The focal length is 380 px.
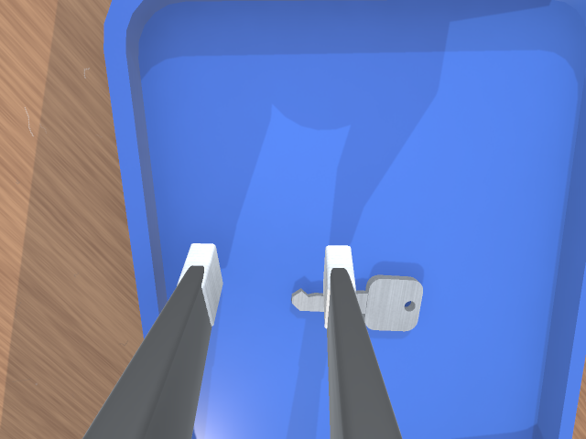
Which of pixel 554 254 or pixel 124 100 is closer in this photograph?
pixel 124 100

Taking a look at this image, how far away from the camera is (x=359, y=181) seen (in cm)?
12.4

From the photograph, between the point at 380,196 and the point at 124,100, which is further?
the point at 380,196

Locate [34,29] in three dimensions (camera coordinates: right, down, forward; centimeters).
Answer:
(-7.4, -5.5, 10.8)

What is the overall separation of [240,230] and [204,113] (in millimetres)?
38

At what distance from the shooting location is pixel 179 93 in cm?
11.2

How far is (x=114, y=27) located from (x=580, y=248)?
0.521 feet

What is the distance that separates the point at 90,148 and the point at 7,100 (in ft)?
0.085

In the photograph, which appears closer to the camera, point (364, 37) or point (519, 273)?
point (364, 37)

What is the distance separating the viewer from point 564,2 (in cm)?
11.7

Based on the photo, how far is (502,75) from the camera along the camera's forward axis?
0.120 meters

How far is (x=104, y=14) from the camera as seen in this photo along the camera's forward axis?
109 millimetres

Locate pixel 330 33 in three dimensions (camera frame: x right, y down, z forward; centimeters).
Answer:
(1.1, -5.6, 11.2)

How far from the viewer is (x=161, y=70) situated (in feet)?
0.363

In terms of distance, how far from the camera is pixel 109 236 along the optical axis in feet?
0.404

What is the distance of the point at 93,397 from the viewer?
0.445 ft

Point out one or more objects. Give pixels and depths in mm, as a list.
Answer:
- key (377, 302): 130 mm
- tray (374, 170): 123 mm

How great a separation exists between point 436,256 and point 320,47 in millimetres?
80
